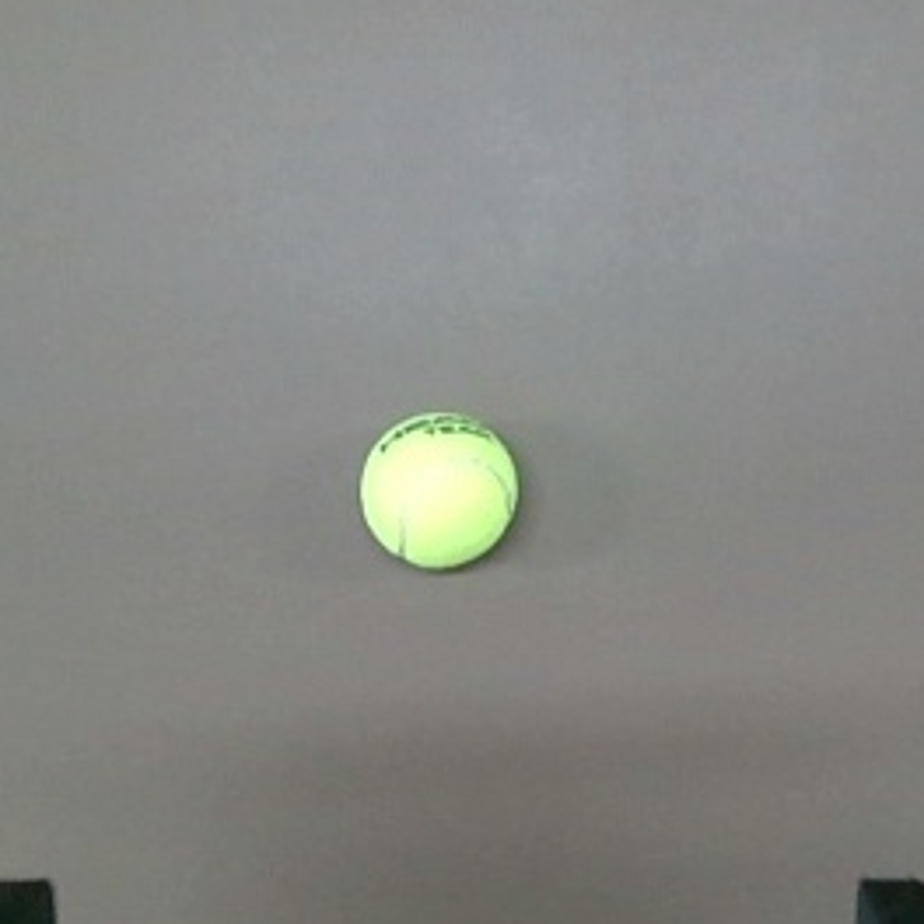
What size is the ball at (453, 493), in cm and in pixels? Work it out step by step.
Physical span: about 6.8 cm
Endpoints: (358, 493), (519, 493)
Span in pixels = 519 - 358 = 161 px
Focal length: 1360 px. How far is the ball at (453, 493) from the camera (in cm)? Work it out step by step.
Depth = focal length * physical span / span in pixels = 1360 * 6.8 / 161 = 57.4 cm
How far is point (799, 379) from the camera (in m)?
0.61
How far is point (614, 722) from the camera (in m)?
0.61
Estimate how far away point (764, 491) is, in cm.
60.9
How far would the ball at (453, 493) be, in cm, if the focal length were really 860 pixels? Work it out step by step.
Depth = focal length * physical span / span in pixels = 860 * 6.8 / 161 = 36.3 cm
